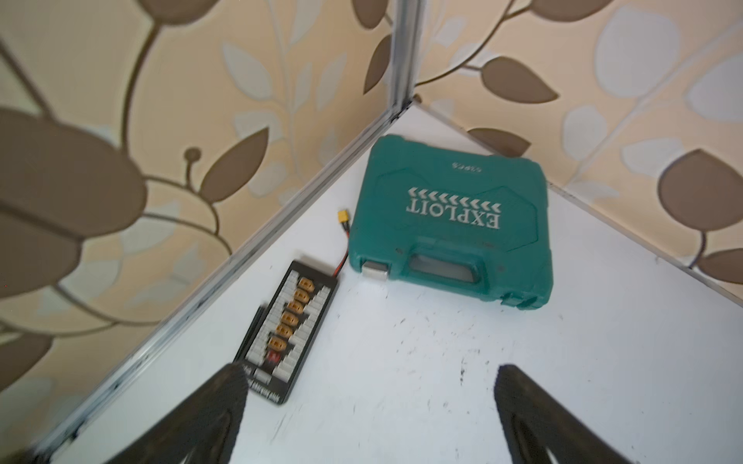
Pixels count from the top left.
> Do you know how wide the teal case seen at column 451, row 216 is? No need to be exact. Don't use digits.
twenty-four centimetres
> What distance is the teal case seen at column 451, row 216 from the camera at? No need to be exact. Don't use digits.
thirty-two centimetres
> Between the black board seen at column 289, row 321 and the teal case seen at column 451, row 216, what's the distance? No need to be exact. Don't use digits.
twenty-three centimetres
